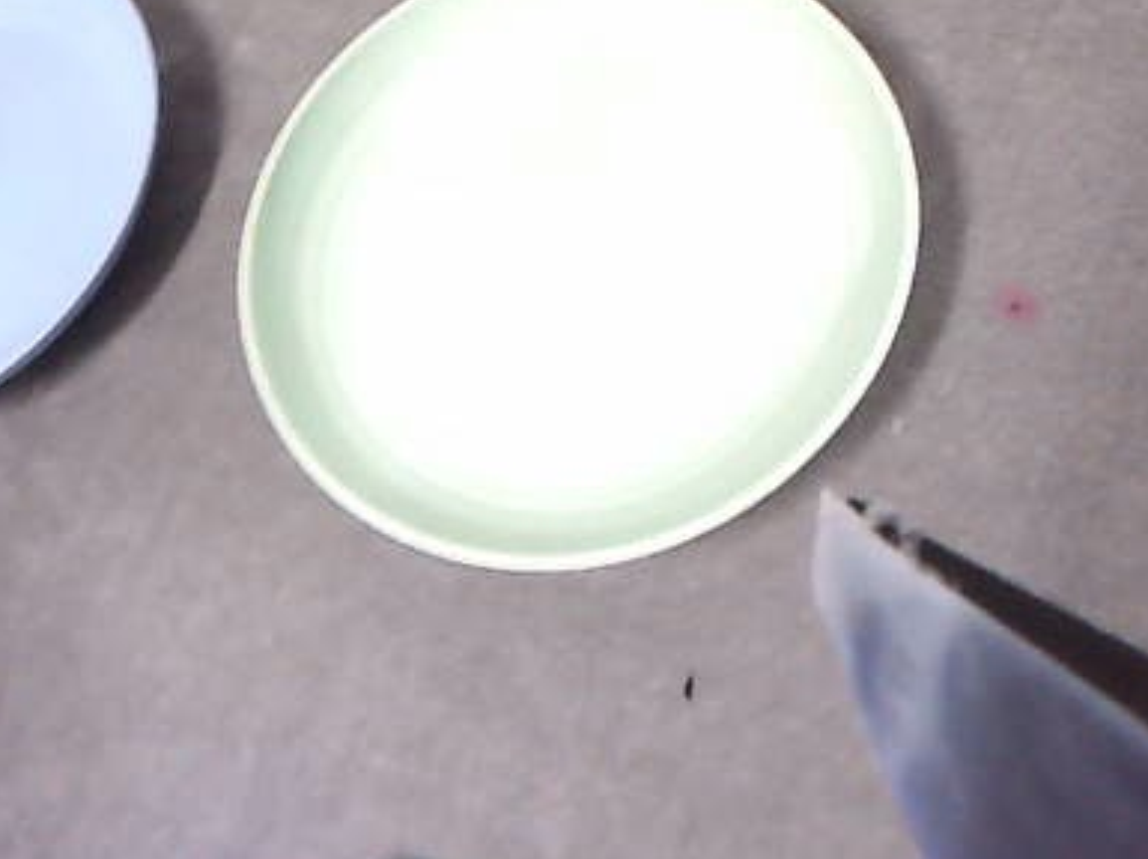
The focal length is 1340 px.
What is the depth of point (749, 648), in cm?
35.0
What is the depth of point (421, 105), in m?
0.450
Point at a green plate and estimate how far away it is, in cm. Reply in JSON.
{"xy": [582, 243], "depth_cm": 41.3}
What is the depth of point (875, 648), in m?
0.118
